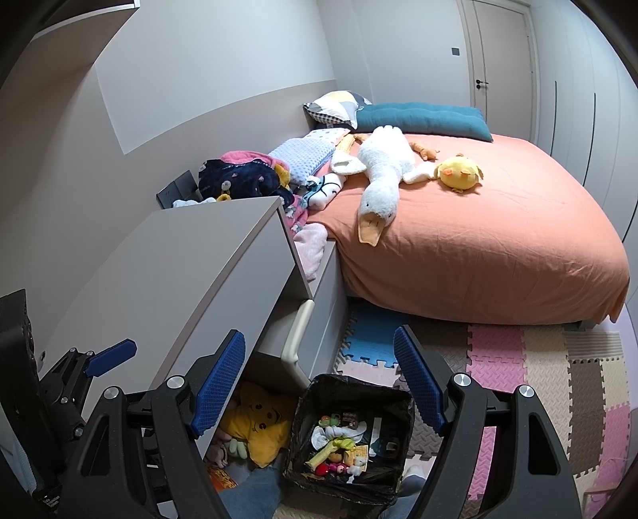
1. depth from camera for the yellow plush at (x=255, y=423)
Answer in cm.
The yellow plush at (x=255, y=423) sits about 72.6 cm away.
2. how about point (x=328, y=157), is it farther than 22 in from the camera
yes
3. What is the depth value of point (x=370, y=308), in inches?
Somewhere near 44.3 in.
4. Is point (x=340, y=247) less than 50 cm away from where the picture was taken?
no
